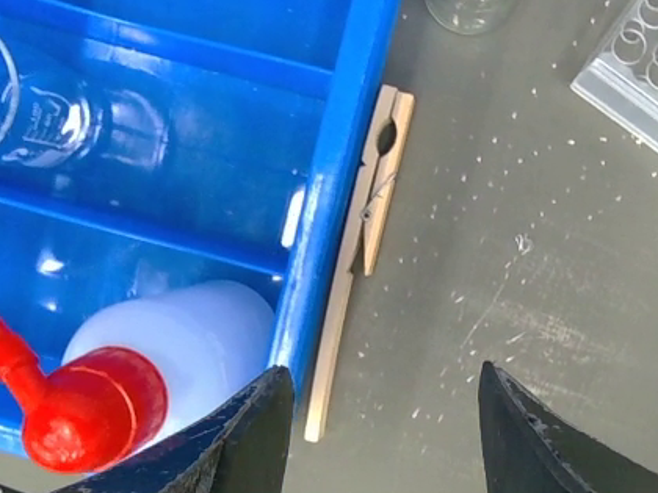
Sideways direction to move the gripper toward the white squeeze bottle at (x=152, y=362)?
Left.
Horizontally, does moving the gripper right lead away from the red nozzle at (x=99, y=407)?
Yes.
